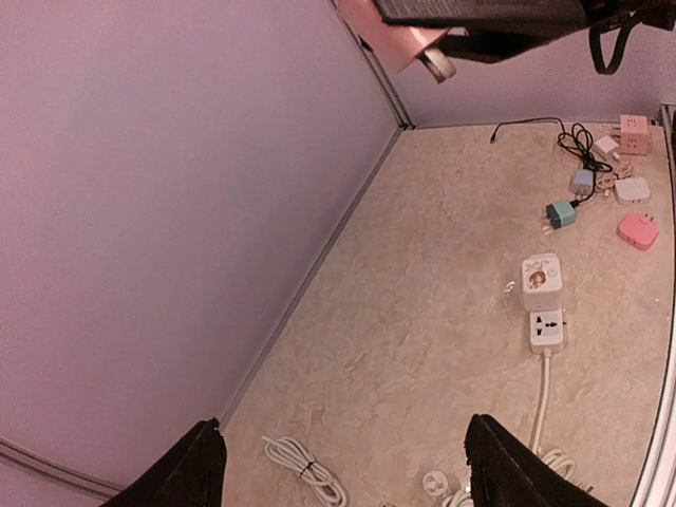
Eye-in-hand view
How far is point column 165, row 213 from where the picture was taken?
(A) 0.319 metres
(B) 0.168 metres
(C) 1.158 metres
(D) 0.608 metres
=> (D)
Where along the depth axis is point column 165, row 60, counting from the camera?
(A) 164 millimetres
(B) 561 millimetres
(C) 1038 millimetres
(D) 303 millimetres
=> (B)
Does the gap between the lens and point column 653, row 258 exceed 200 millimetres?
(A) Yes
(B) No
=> (A)
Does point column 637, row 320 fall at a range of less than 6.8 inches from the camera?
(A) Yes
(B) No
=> (B)
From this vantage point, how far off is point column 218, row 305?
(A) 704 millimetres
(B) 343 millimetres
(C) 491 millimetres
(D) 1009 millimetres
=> (A)
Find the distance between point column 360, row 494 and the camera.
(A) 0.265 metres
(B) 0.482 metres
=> (B)
